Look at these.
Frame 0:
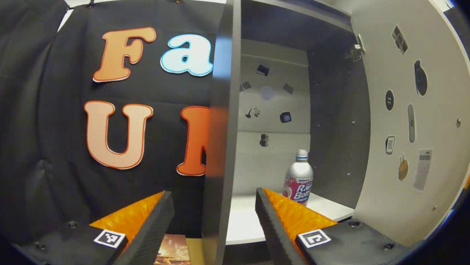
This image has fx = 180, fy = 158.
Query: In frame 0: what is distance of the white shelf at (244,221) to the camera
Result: 14.4 inches.
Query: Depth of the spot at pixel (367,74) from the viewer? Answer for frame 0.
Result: 13.6 inches.
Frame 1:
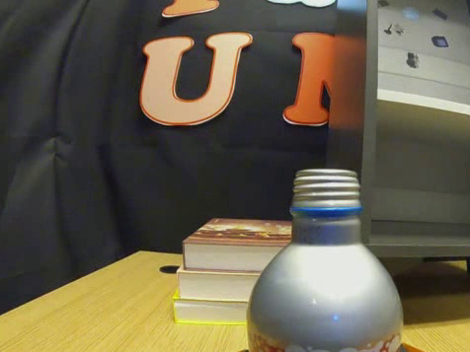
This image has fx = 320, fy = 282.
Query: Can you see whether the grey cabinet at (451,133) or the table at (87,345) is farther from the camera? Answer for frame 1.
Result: The grey cabinet.
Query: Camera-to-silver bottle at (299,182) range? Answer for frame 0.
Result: 14.6 inches.
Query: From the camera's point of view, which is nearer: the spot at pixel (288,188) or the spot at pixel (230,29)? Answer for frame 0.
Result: The spot at pixel (230,29).
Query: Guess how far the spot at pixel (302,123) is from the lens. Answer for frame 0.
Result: 22.8 inches.
